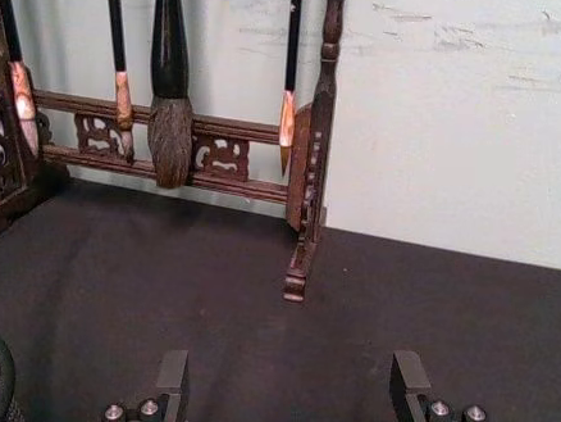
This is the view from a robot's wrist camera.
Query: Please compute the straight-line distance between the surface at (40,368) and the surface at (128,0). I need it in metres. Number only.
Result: 0.275
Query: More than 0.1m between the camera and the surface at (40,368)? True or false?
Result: True.
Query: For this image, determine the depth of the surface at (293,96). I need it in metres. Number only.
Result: 0.322
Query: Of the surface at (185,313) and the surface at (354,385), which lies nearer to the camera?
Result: surface at (354,385)
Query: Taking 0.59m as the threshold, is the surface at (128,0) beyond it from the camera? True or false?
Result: False.
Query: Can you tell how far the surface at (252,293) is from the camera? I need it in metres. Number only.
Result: 0.358
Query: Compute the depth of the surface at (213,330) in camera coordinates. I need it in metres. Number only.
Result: 0.324
